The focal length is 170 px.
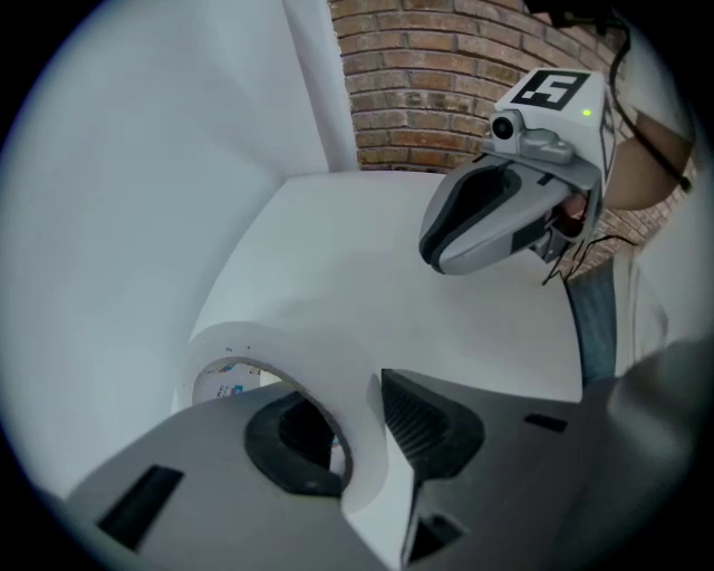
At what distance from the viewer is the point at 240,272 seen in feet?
0.89

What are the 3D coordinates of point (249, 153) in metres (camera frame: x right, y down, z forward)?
(-0.271, -0.327, 0.306)

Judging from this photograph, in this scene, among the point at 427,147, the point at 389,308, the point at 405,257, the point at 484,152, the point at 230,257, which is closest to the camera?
the point at 484,152

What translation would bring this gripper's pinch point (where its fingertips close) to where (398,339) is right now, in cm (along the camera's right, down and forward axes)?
(3.8, 1.0, 8.0)

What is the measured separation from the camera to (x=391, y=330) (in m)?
0.20

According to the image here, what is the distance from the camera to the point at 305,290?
23.9cm

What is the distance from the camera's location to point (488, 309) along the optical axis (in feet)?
0.62

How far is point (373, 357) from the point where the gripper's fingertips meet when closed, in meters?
0.08

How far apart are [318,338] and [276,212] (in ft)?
1.02

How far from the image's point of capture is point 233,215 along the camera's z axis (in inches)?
12.58

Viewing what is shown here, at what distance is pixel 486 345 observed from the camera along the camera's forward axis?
6.67 inches

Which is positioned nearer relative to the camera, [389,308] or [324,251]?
[389,308]

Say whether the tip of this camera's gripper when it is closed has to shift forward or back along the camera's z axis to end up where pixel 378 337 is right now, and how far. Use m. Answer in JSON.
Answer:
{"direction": "forward", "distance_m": 0.085}

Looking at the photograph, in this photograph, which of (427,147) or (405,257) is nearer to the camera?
(405,257)

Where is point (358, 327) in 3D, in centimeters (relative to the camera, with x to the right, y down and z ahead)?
(-0.1, 5.1, 20.3)

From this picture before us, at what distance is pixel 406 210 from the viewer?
296 millimetres

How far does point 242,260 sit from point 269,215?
0.424ft

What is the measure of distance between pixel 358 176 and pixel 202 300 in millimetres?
457

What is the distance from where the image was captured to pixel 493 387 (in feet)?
0.48

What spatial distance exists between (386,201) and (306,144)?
281mm

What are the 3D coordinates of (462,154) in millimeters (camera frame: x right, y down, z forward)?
(348, -445, 430)

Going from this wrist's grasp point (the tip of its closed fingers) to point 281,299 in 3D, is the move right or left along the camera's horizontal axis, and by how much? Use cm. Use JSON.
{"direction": "left", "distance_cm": 12.3}

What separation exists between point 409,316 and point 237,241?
1.332 ft

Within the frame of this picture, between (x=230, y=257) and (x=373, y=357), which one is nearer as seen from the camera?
(x=373, y=357)

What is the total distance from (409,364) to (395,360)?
17mm

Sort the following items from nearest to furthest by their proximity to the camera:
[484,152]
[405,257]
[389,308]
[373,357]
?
[484,152], [373,357], [389,308], [405,257]

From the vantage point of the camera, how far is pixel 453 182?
114 mm
